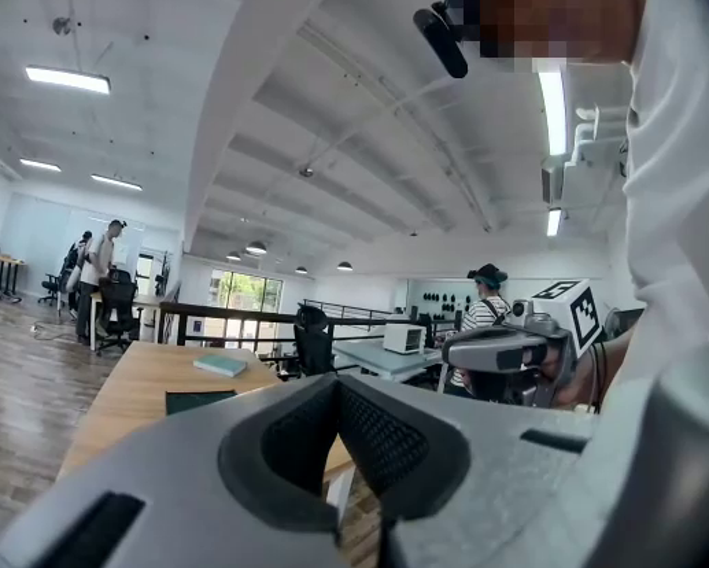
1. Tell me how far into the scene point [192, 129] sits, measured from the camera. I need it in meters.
2.36 metres.
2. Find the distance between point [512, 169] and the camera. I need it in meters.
It's about 2.81 metres away.
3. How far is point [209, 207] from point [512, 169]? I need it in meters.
approx 7.24 metres
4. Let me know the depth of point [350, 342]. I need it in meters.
I'd estimate 2.27 metres.
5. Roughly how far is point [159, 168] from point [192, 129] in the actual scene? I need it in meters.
Somewhere around 2.05 metres.
